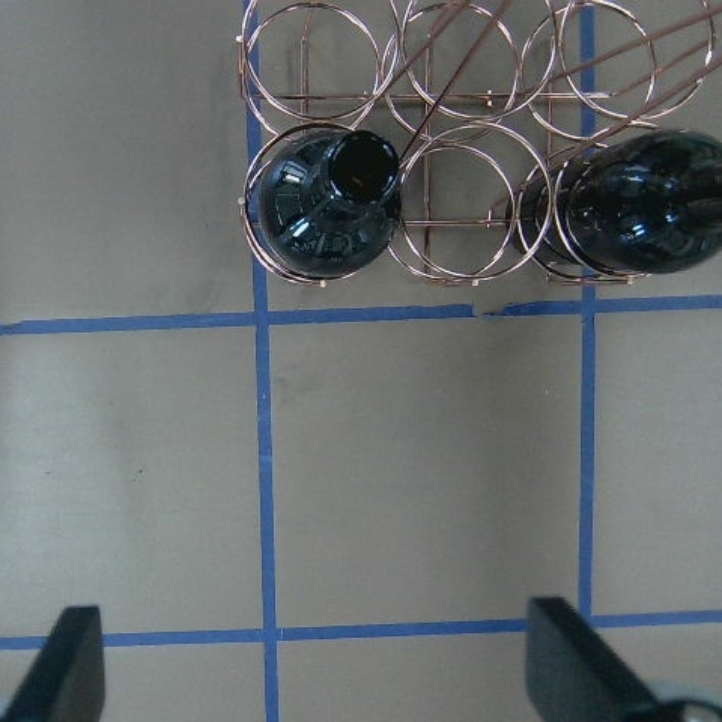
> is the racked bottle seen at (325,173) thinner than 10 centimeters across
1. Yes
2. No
1.
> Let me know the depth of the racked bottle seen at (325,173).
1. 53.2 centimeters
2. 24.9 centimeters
2.
